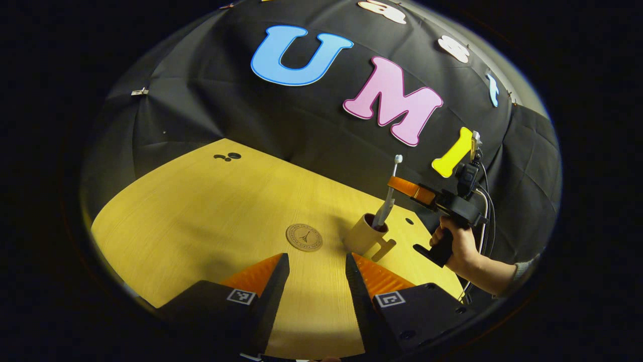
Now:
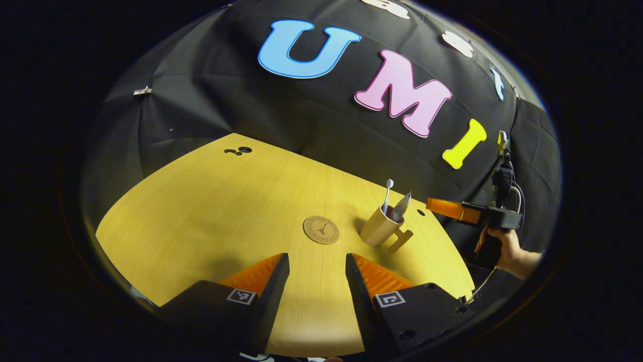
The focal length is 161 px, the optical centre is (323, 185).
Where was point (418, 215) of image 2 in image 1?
[406, 223]
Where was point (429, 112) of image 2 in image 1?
[418, 121]
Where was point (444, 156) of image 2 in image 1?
[433, 164]
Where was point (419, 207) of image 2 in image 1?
[408, 215]
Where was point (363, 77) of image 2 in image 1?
[353, 85]
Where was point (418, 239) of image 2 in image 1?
[405, 247]
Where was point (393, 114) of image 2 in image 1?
[381, 123]
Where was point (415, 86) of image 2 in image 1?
[405, 94]
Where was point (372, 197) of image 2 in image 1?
[360, 206]
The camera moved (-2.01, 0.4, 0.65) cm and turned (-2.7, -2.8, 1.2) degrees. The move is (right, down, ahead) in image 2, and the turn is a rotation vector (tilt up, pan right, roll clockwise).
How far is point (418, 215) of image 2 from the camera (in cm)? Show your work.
Match in image 1: (406, 223)
Lens distortion: too large to triangulate
Depth by eye ~ 67.0 cm
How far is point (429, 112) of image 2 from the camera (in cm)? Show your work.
Match in image 1: (418, 121)
Lens distortion: too large to triangulate
Depth by eye ~ 48.1 cm
